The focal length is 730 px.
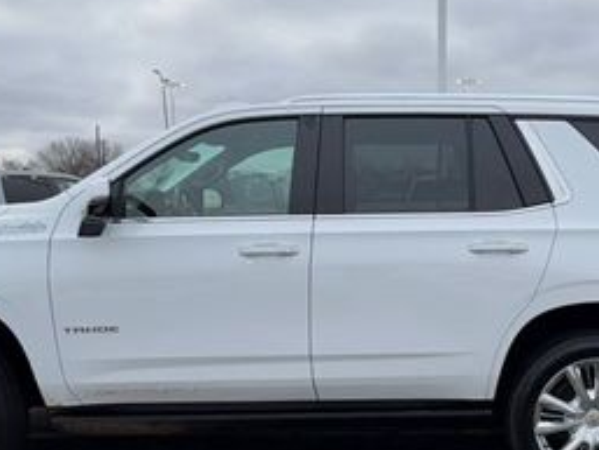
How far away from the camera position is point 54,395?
11.9ft

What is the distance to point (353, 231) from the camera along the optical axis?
359 centimetres

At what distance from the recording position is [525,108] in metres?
3.87

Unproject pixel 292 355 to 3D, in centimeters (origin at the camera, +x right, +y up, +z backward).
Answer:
(-4, -66, -359)

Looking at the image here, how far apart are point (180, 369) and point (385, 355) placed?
1025mm

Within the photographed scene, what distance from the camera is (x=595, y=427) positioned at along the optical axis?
11.7ft

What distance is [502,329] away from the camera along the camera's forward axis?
3.58 metres

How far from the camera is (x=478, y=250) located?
357 centimetres

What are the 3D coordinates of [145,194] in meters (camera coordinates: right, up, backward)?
(-0.78, 0.14, -3.72)

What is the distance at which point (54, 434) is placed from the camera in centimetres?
466

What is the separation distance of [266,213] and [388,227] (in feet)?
1.99

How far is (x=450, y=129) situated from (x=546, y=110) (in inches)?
20.5

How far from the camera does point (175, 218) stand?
12.0ft

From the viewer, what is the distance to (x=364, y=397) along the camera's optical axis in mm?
3628

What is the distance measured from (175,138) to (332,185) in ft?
2.69

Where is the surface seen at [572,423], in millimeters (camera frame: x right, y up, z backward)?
(1369, -998, -3568)

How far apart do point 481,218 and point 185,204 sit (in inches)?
58.2

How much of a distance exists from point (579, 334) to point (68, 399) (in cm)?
260
